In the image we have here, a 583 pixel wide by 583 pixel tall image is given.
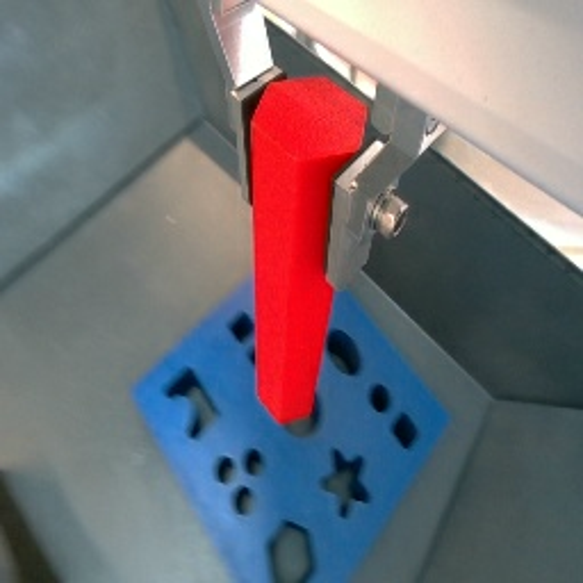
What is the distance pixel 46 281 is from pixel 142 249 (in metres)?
0.118

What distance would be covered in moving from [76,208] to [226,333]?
0.263 metres

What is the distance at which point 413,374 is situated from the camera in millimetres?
372

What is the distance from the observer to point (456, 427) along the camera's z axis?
0.405m

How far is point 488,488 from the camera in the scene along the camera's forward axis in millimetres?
355

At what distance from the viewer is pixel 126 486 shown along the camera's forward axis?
14.23 inches

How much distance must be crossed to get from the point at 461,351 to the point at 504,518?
14.2cm

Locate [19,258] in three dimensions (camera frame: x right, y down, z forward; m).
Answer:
(-0.331, -0.031, 0.439)

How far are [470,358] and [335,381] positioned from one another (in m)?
0.177

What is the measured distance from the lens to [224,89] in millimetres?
506

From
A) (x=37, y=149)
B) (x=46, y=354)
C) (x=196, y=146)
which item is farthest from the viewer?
(x=196, y=146)

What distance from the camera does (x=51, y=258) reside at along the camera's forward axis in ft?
1.488

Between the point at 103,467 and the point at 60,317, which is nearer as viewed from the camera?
the point at 103,467

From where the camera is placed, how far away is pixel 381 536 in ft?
1.176

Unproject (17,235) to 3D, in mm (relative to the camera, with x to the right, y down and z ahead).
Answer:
(-332, -52, 436)

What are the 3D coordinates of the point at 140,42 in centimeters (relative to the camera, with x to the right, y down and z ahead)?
(-20.7, -26.8, 50.4)

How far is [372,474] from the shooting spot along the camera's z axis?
333mm

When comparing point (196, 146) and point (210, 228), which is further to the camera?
point (196, 146)

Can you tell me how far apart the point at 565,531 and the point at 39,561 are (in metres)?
0.464

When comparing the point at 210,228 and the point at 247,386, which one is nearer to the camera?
the point at 247,386

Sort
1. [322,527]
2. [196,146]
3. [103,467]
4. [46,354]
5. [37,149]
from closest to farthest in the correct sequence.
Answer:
[322,527] → [103,467] → [46,354] → [37,149] → [196,146]

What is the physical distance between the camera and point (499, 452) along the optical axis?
0.372 meters
